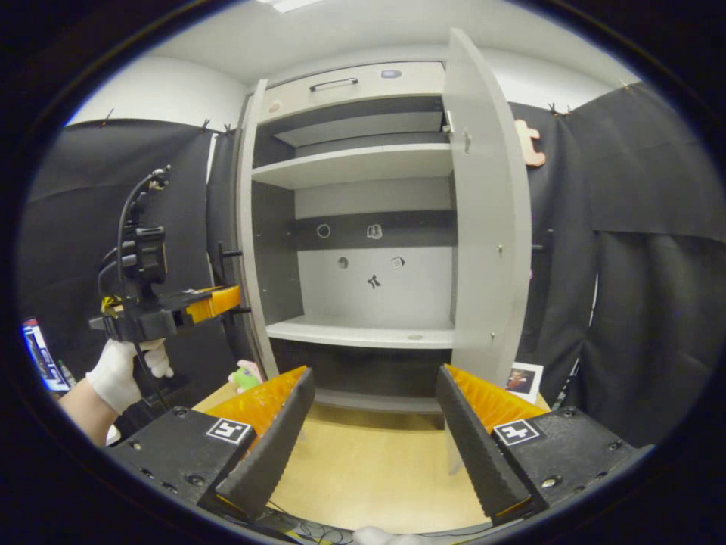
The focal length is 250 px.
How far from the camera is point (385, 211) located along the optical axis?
2.381 feet

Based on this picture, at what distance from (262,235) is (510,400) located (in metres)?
0.673

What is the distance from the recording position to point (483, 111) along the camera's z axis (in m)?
0.171

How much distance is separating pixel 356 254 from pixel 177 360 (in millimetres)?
1057

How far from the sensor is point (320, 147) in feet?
2.355

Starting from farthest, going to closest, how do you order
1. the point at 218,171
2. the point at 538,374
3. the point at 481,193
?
the point at 218,171, the point at 538,374, the point at 481,193

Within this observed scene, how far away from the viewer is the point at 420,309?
2.523 feet

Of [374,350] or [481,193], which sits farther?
[374,350]

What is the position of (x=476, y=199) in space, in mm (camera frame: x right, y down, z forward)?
(142, -106, 273)

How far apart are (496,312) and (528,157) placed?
40.34 inches

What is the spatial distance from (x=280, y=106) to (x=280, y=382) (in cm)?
64.0

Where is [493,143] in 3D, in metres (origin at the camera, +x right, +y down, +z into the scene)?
(0.119, -0.137, 0.172)

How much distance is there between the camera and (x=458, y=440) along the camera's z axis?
8.5 centimetres

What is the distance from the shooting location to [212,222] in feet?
3.425

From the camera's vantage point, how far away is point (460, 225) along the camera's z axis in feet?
1.346

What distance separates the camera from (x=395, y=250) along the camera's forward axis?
2.458ft

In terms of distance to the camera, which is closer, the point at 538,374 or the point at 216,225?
the point at 538,374

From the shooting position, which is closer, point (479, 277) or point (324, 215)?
point (479, 277)

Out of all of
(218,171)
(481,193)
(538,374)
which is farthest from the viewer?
(218,171)

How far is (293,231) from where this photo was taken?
0.790 meters

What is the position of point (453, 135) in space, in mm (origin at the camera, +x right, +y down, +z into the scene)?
(158, -281, 352)

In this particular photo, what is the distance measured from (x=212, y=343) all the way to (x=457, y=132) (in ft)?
4.550

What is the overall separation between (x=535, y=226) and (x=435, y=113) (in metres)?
0.682
